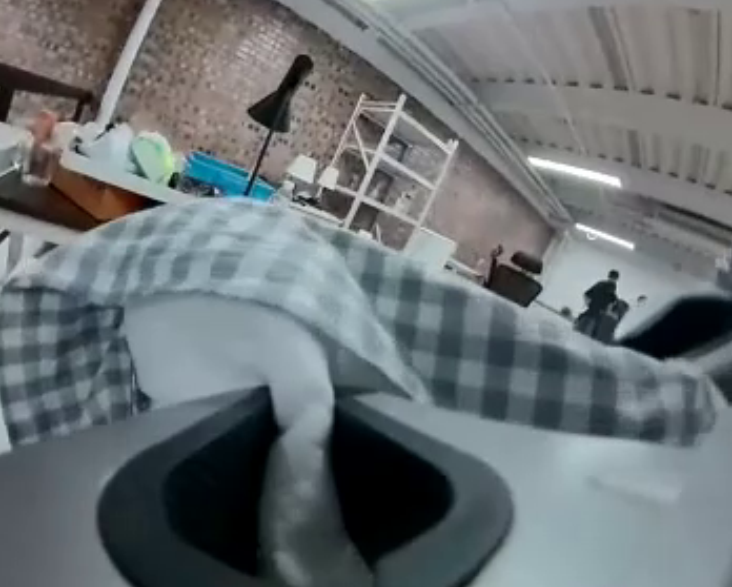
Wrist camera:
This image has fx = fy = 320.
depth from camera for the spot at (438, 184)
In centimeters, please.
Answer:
Somewhere near 327 centimeters.
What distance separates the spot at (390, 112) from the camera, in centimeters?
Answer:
Roughly 262 centimeters.
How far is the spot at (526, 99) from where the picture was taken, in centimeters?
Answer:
Estimated at 300 centimeters.
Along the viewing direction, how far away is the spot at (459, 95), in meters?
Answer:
Estimated at 3.20 meters.
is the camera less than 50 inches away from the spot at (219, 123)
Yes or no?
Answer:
no
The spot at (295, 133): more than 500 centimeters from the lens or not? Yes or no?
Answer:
no
